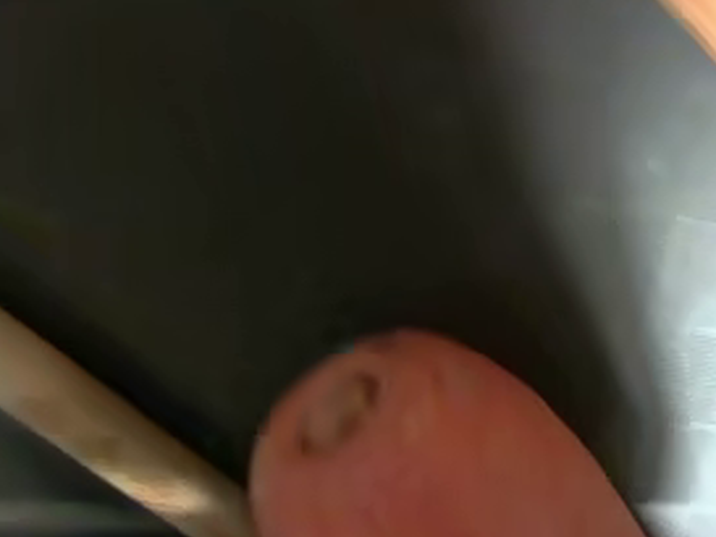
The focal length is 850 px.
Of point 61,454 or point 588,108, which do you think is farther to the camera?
point 61,454

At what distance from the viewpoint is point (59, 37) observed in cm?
8.4

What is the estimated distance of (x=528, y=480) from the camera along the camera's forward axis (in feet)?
0.26

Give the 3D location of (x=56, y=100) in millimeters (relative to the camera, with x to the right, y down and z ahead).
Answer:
(-27, -15, 86)

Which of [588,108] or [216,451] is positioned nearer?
[588,108]

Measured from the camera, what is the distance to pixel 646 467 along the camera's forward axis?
0.10 meters

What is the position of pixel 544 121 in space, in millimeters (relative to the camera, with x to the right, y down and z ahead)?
(18, -14, 82)

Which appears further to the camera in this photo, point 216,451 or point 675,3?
point 216,451

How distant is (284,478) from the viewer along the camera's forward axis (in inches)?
3.16

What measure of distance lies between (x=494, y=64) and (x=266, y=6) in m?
0.02

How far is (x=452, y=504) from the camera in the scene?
0.08 meters

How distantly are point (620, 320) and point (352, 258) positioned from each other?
3.0cm

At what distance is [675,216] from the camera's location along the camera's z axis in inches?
3.35

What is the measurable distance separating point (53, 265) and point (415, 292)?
0.119ft

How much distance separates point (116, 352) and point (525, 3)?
0.184 feet

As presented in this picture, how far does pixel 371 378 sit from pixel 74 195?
3.4 centimetres

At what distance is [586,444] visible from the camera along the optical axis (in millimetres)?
98

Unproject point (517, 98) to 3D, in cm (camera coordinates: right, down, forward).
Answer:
(1.5, -1.6, 8.2)

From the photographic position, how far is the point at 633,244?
0.09 meters

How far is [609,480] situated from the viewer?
10.1 cm
